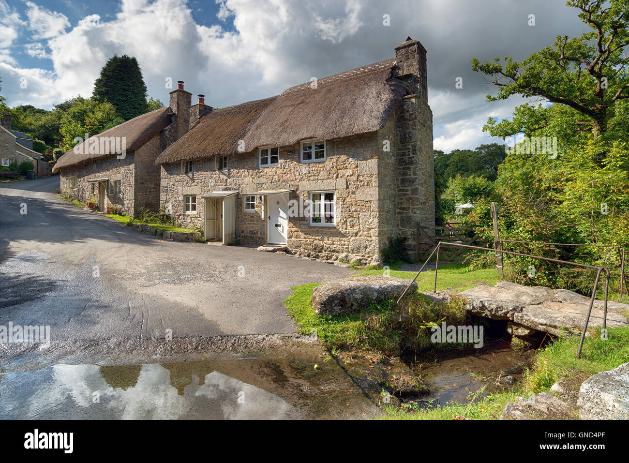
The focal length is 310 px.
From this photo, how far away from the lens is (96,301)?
6.35m

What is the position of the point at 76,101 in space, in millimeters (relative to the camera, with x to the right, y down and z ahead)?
(-31990, -17473, 41688)

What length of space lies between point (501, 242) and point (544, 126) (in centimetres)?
1282

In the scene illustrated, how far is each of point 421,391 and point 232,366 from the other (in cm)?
272

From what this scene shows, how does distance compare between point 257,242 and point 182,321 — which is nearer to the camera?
point 182,321

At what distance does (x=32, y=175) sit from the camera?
31.4 m

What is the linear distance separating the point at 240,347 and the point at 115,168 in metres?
19.8

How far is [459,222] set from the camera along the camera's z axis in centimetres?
1188

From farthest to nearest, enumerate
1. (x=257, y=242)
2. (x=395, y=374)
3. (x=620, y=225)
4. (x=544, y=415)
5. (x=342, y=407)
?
(x=257, y=242), (x=620, y=225), (x=395, y=374), (x=342, y=407), (x=544, y=415)

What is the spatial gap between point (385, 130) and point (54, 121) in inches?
1952

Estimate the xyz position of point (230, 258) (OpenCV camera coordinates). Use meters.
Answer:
(-2.98, 0.96, 10.97)

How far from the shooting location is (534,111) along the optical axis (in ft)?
57.3

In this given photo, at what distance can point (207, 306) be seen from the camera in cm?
639

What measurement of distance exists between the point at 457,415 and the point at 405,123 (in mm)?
11177

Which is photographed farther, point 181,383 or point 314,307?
point 314,307

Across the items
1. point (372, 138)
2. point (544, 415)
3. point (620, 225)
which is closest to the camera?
point (544, 415)

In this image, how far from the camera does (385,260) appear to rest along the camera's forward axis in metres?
11.3

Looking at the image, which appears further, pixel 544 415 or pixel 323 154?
pixel 323 154

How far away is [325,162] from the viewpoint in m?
12.1

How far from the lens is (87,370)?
13.5ft

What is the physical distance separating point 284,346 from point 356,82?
453 inches

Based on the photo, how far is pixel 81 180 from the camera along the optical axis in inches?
922

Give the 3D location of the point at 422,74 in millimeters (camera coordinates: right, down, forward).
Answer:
(4396, -6393, 12625)
